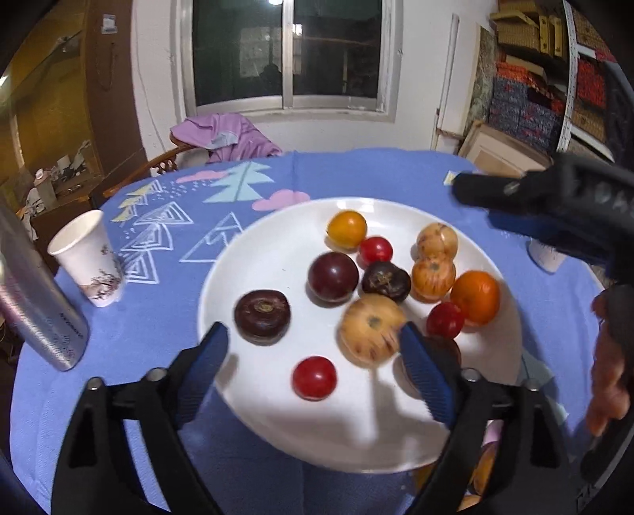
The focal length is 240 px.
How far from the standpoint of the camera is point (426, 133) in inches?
47.99

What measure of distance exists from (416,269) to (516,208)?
11.9cm

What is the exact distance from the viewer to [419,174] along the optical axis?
42.1cm

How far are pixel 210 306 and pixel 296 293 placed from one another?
7.3 cm

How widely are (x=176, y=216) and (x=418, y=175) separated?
1.384 feet

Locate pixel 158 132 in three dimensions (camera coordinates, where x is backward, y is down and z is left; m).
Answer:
(-0.966, -0.677, 0.818)

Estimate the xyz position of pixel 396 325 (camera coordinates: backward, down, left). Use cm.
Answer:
(-14.1, 4.0, -5.1)

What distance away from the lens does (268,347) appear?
166mm

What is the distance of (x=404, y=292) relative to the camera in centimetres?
18.4

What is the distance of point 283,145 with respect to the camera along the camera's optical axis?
1176 mm

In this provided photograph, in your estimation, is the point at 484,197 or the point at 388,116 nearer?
the point at 484,197

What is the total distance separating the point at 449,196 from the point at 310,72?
3.784 feet

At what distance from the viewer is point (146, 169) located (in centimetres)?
74.8

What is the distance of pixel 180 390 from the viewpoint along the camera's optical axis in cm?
6.2

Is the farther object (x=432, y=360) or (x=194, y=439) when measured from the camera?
(x=194, y=439)

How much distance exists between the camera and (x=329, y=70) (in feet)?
3.401

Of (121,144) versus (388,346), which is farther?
(121,144)

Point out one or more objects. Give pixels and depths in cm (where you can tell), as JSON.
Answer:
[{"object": "yellow tomato", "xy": [347, 229], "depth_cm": 22.5}, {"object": "orange", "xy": [476, 297], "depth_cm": 15.1}, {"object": "silver can", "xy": [36, 293]}, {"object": "paper cup", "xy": [89, 260]}, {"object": "white plate", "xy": [254, 254], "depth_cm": 21.7}]
